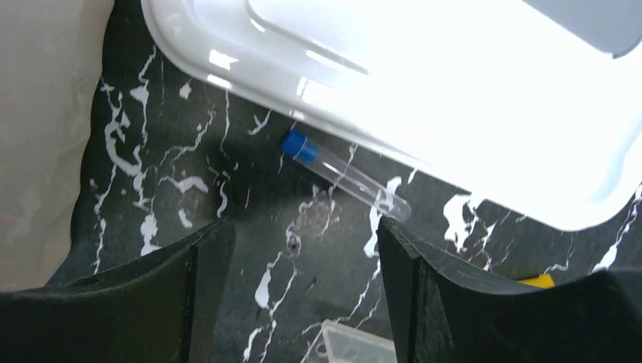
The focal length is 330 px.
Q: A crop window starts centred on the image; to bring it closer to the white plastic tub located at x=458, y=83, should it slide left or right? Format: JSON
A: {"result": "right"}
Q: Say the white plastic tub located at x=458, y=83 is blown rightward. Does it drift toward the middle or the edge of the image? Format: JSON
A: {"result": "the edge"}
